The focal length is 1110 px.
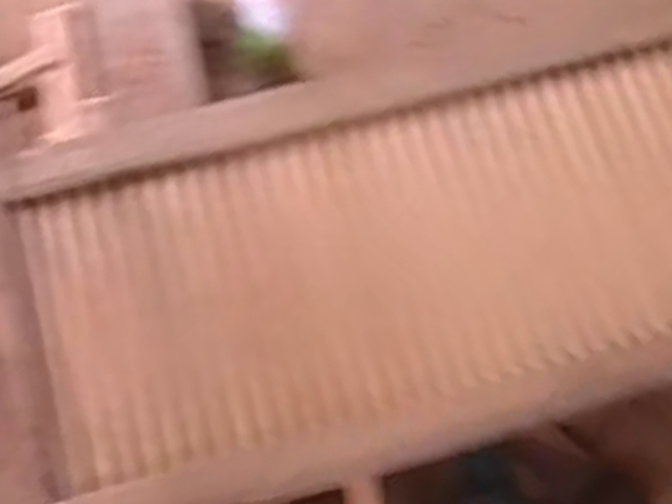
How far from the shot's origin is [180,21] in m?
1.52

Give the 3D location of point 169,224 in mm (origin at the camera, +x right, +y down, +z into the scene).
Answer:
(-196, -32, 1338)

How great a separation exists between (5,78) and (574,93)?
0.77 metres

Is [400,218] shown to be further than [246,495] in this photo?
Yes

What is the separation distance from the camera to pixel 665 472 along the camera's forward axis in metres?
1.32

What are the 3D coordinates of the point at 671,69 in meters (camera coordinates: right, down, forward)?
(0.433, -0.235, 1.427)

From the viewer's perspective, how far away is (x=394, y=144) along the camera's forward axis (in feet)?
4.53

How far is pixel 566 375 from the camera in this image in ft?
3.88

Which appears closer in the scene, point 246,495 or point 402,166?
point 246,495

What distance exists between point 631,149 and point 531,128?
5.10 inches

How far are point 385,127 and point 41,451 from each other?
560 millimetres

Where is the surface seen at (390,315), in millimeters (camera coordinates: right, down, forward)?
(66, 76, 1322)

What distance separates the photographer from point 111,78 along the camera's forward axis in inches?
58.02

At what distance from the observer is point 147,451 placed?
1226 millimetres

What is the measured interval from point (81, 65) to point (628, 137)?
745mm

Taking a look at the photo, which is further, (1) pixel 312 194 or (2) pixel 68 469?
(1) pixel 312 194

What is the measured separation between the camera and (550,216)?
53.98 inches

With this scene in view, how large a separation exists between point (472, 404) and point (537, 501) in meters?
0.15

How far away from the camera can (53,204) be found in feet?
4.41

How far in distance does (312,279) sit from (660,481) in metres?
0.49

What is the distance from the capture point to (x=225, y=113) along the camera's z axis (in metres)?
1.40
